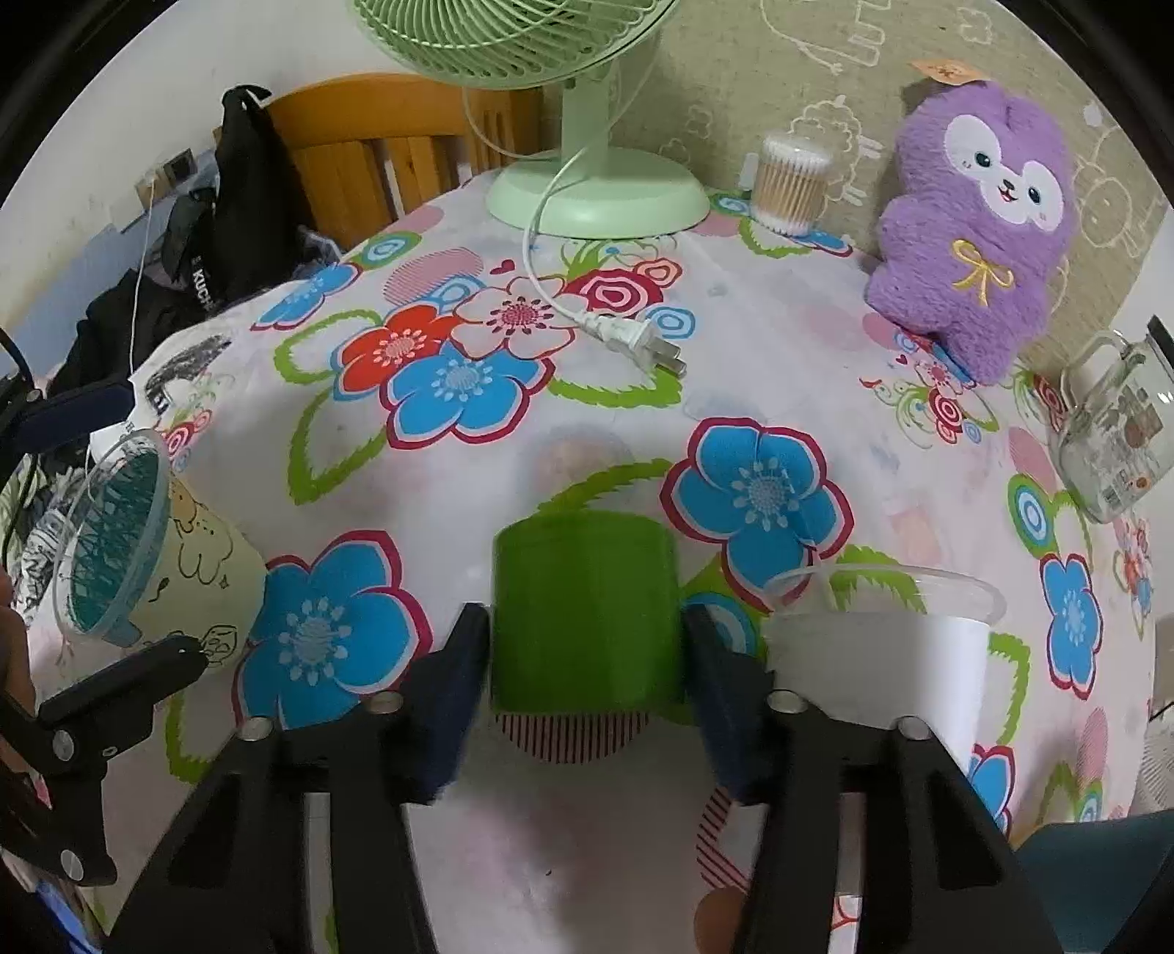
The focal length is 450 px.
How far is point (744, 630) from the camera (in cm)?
14.1
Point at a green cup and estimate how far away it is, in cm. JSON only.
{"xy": [584, 610], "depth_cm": 9.9}
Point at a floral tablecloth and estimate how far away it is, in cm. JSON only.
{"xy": [514, 456], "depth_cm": 17.4}
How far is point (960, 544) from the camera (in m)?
0.15
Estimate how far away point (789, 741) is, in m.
0.07
